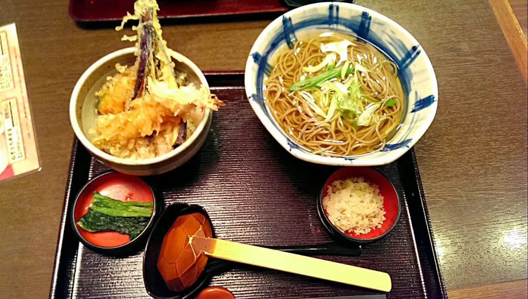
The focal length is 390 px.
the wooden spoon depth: 380 mm.
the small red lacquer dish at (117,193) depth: 421 mm.
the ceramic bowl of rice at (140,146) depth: 408 mm.
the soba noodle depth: 448 mm.
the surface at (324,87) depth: 450 mm.
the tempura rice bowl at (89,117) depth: 414 mm.
